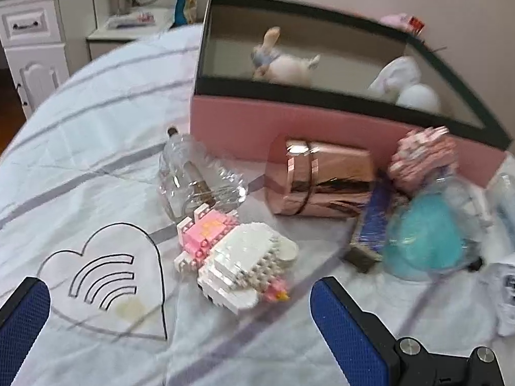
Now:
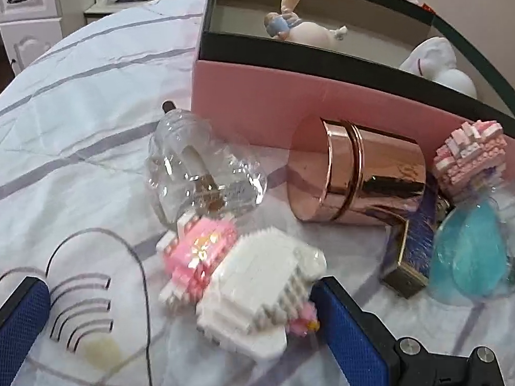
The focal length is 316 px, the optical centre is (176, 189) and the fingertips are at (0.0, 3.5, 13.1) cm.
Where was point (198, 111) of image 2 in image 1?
[195, 135]
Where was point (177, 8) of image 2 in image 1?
[176, 43]
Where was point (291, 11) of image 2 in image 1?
[271, 46]
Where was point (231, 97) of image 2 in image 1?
[220, 123]
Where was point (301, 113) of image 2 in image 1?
[275, 133]
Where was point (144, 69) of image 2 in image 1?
[151, 100]
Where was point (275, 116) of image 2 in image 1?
[255, 137]
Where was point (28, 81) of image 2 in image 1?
[53, 109]
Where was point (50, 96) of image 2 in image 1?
[75, 123]
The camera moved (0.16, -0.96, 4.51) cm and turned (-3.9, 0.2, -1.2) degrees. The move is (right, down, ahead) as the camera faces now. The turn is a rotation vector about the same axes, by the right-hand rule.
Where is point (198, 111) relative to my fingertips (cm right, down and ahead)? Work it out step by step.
In image 1: (195, 135)
Lens distortion: small
Corrected for the turn = (195, 135) rotated by (3.9, -0.2, 1.2) degrees = (196, 113)
Parallax in x = 196 − 198 = -2 px, too small to triangulate
Depth by eye ≈ 15.1 cm
Right of the camera = (x − centre x) × depth / focal length = (198 − 176) × 15.1 / 316 = 1.1 cm
Down from the camera = (y − centre y) × depth / focal length = (111 − 189) × 15.1 / 316 = -3.7 cm
Offset = (right, down, depth) − fingertips = (1.1, -3.7, 15.1) − (0.0, 3.5, 13.1) = (1.1, -7.2, 2.0) cm
Between the fingers? no
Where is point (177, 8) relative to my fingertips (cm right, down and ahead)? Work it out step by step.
In image 1: (176, 43)
Lens distortion: too large to triangulate
Depth by eye ≈ 27.9 cm
Right of the camera ≈ 0.0 cm
Down from the camera ≈ -18.0 cm
Offset = (right, down, depth) − fingertips = (0.0, -18.0, 27.9) − (0.0, 3.5, 13.1) = (0.0, -21.5, 14.8) cm
Between the fingers? no
